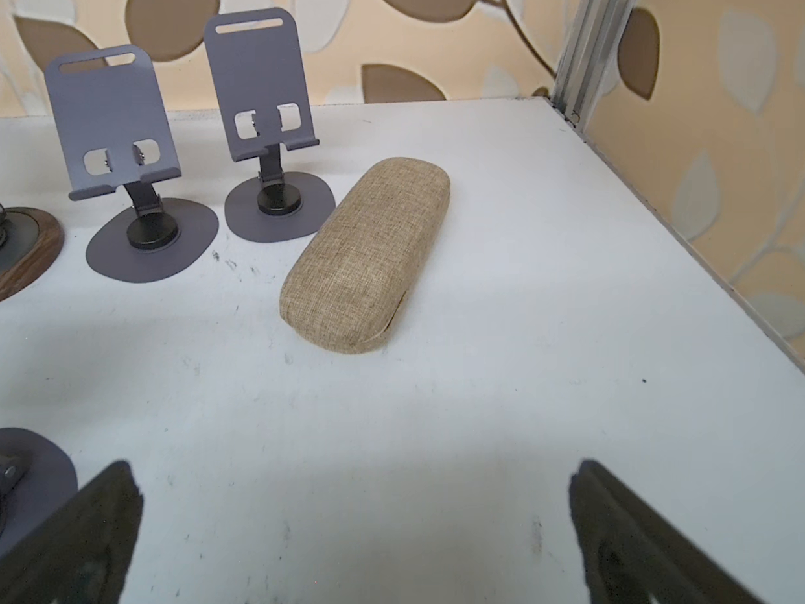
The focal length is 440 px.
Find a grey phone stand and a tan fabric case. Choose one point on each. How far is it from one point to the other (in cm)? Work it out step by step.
Grey phone stand: at (280, 205), depth: about 32.4 cm
Tan fabric case: at (349, 281), depth: about 22.8 cm
Gap in the image plane: about 6.7 cm
Depth gap = 32.4 - 22.8 = 9.6 cm
Total distance = sqrt(gap in the image plane^2 + depth gap^2) = sqrt(6.7^2 + 9.6^2) = 11.7 cm
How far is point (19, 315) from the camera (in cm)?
26.1
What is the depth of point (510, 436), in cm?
20.5
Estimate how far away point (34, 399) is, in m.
0.220
